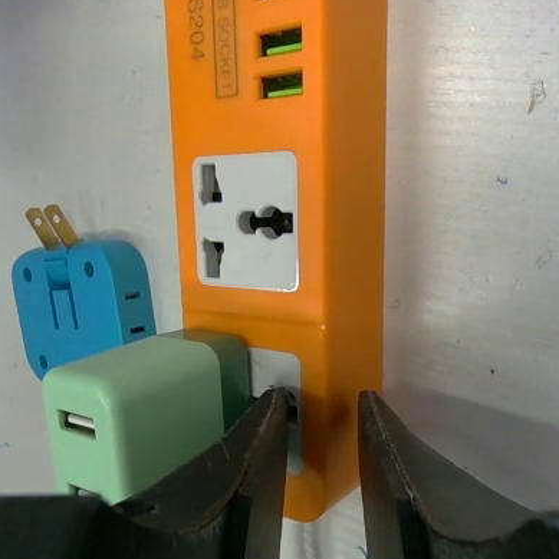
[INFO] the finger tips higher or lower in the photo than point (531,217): lower
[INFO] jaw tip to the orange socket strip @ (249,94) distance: 0.079 meters
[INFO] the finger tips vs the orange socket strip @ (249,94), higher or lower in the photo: lower
